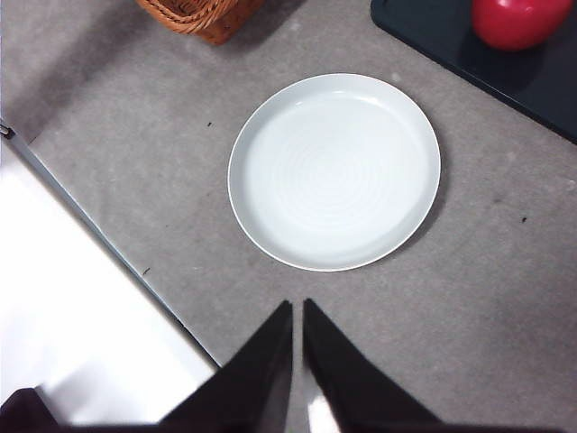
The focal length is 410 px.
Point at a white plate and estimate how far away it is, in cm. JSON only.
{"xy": [335, 162], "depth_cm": 37.1}
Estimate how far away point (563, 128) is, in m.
0.331
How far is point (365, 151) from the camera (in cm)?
36.8
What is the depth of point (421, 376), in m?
0.308
